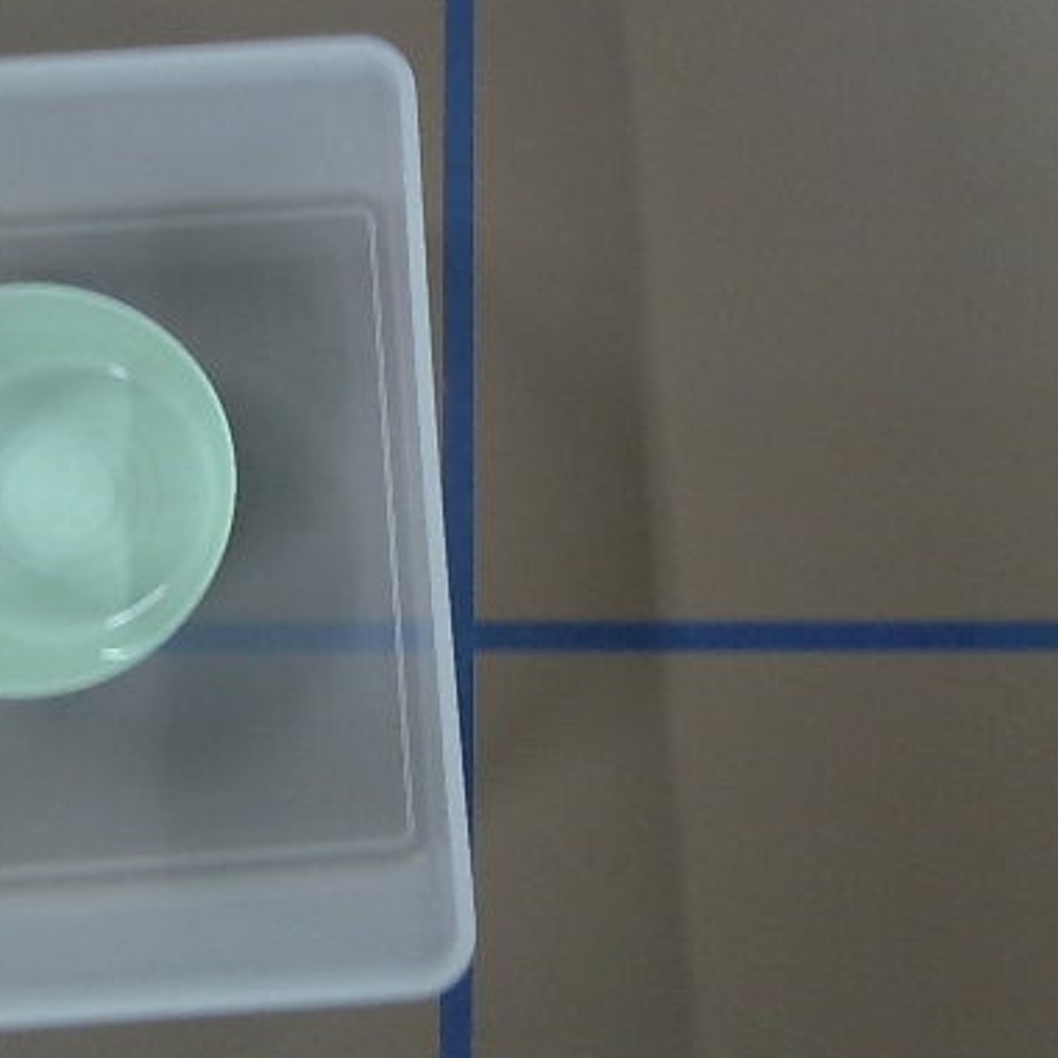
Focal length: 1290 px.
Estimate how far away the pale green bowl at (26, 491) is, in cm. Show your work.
Actual size ~ 11.9 cm
Edges: (25, 285), (25, 697)
Apparent size = 697 - 285 = 412 px
Depth = focal length * actual size / apparent size = 1290 * 11.9 / 412 = 37.3 cm
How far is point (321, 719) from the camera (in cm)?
40.7
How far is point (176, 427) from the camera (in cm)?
41.6
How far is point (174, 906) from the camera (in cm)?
39.3
